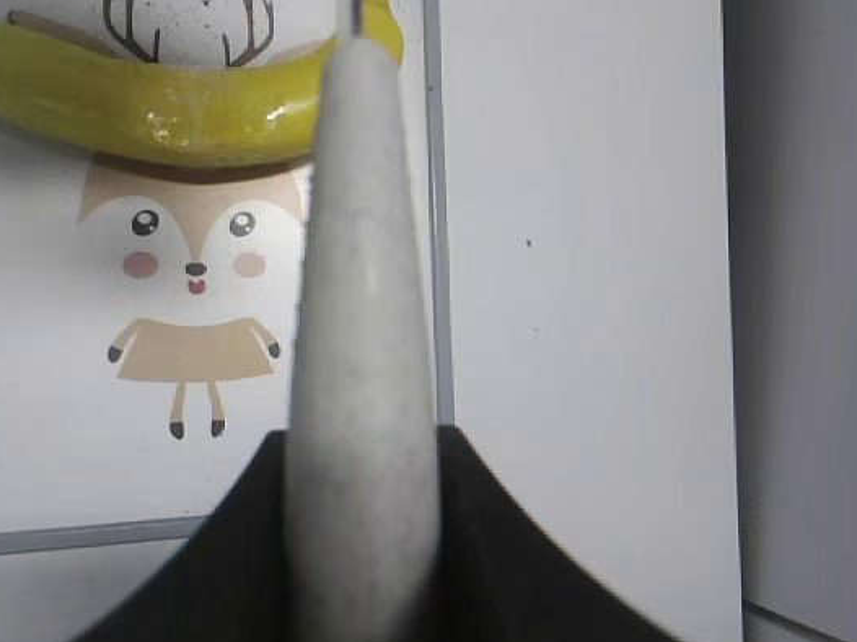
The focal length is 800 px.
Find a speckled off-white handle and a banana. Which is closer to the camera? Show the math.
Speckled off-white handle: pixel (362, 499), depth: about 8.9 cm
Banana: pixel (184, 116), depth: about 29.9 cm
Comparison: 8.9 < 29.9
Closer to the camera: speckled off-white handle
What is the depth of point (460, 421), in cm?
34.8
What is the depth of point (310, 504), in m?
0.091
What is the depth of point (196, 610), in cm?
7.4
